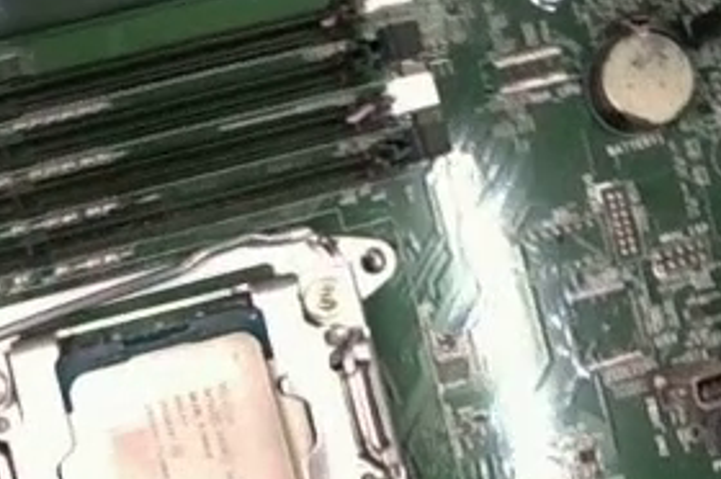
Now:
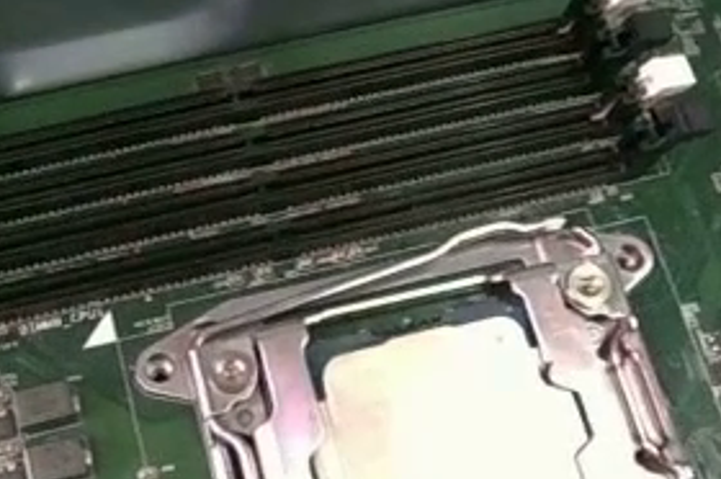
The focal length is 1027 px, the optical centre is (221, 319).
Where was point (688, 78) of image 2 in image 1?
[430, 98]
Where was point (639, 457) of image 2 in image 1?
[360, 458]
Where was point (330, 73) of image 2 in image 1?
[90, 69]
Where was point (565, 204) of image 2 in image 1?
[317, 206]
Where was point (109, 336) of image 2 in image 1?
out of view
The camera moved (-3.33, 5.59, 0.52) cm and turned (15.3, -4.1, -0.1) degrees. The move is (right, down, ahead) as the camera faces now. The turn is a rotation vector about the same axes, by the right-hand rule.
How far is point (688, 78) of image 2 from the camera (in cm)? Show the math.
In image 1: (430, 98)
Lens distortion: small
Corrected for the turn = (430, 98) rotated by (-15.3, 4.1, 0.1) degrees = (503, 375)
Disparity in y = 375 - 78 = 297 px
Pixels from centre = 375 - 319 = 56 px
Depth = (focal length * move down - pixels from centre * move ahead) / disparity = (1027 * 5.59 - 56 * 0.52) / 297 = (5740.93 - 29.12) / 297 = 5711.81 / 297 = 19.2 cm
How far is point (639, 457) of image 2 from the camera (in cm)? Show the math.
In image 1: (360, 458)
Lens distortion: small
Corrected for the turn = (360, 458) rotated by (-15.3, 4.1, 0.1) degrees = (449, 759)
Disparity in y = 759 - 457 = 302 px
Pixels from centre = 759 - 319 = 440 px
Depth = (focal length * move down - pixels from centre * move ahead) / disparity = (1027 * 5.59 - 440 * 0.52) / 302 = (5740.93 - 228.8) / 302 = 5512.13 / 302 = 18.3 cm
